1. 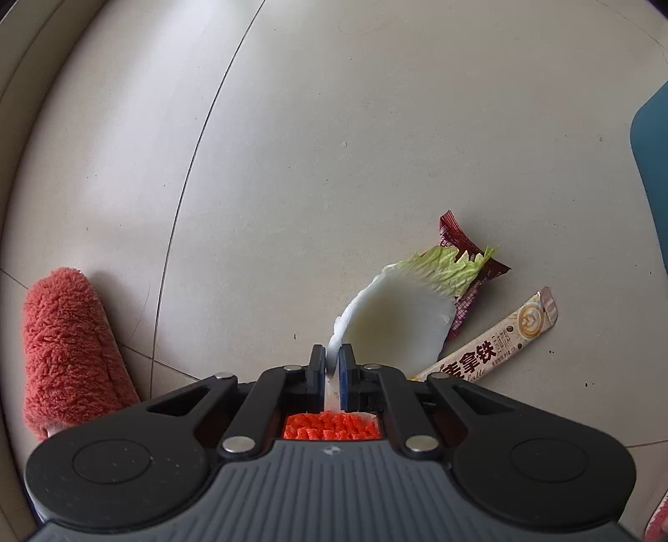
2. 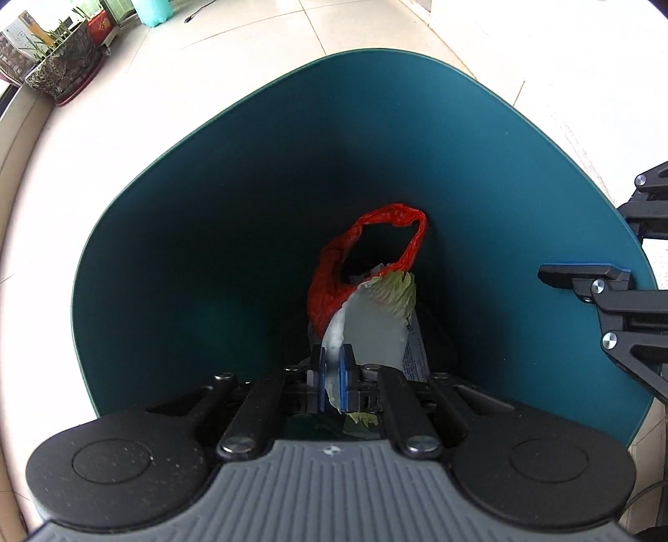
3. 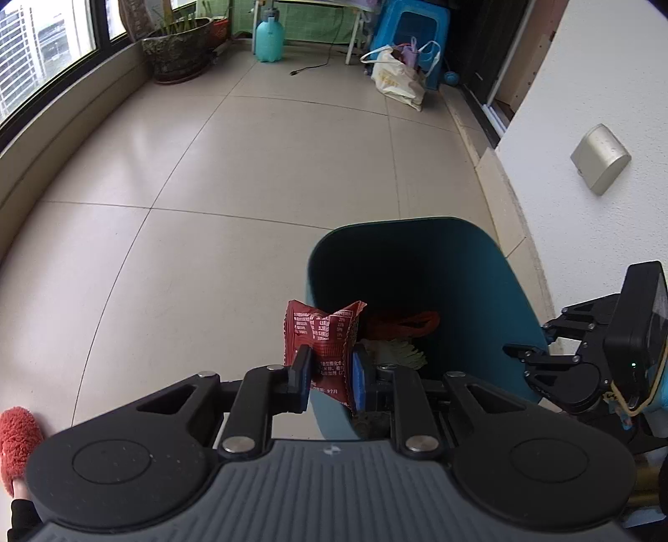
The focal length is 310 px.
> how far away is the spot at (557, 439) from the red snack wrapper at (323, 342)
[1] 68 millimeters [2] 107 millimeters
2
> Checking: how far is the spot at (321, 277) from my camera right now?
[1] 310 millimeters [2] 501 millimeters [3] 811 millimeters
1
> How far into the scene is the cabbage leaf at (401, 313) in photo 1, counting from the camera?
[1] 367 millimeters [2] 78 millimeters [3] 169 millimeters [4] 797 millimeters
3
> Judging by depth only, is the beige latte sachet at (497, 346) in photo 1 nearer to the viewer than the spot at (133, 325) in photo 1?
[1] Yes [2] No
1
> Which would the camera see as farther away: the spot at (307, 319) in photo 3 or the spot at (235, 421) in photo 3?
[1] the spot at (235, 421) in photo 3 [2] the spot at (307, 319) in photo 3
2
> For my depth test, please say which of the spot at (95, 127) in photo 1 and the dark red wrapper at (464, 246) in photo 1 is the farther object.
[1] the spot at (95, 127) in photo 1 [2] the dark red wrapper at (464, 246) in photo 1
1
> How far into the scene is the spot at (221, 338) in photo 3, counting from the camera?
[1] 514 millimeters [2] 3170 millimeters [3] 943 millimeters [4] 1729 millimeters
1
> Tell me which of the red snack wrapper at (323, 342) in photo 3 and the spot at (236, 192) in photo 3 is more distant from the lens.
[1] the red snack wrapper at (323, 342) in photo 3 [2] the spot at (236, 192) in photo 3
2
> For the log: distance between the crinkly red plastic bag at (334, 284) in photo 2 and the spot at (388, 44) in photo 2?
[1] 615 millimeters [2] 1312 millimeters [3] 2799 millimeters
1
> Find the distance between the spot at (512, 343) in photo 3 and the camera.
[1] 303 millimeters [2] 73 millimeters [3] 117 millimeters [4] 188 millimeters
1
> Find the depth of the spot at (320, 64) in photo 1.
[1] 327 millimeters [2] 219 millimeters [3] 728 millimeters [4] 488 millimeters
2
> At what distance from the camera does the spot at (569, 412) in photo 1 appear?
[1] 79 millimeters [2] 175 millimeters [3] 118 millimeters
2
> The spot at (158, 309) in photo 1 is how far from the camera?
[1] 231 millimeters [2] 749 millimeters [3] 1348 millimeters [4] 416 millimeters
1
